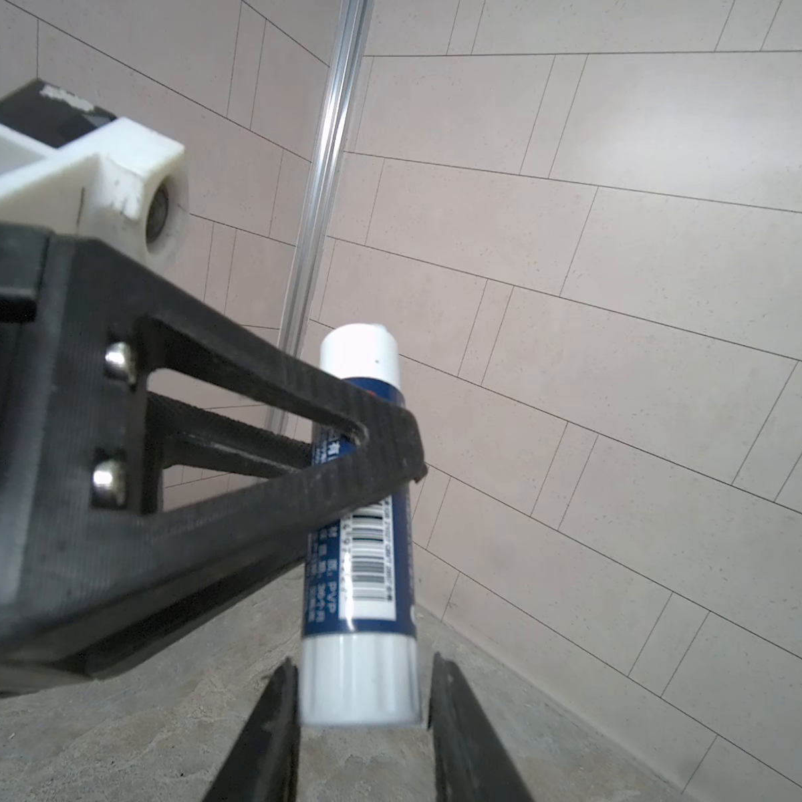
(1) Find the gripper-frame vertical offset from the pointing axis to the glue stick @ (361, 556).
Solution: up by 0.024 m
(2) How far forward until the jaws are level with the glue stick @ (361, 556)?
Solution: 0.011 m
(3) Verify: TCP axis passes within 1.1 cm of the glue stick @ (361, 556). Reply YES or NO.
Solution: NO
